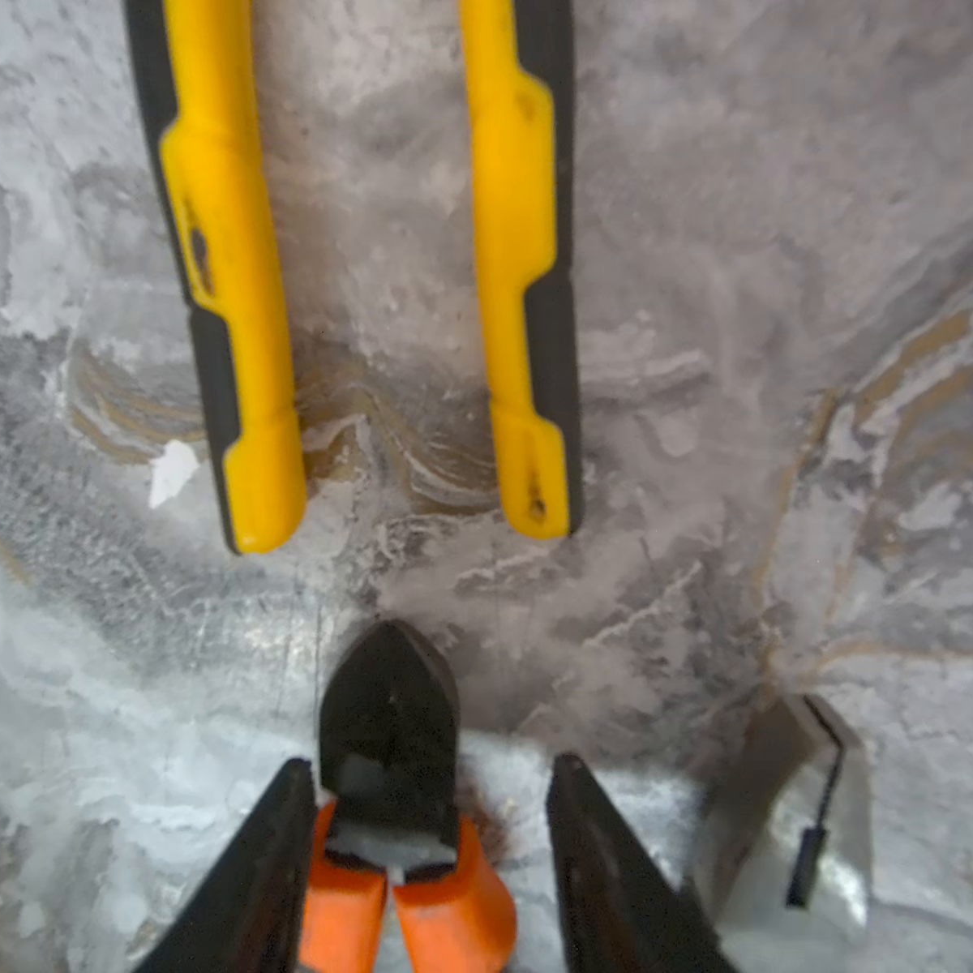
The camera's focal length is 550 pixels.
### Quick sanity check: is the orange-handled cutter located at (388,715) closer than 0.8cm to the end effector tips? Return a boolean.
False

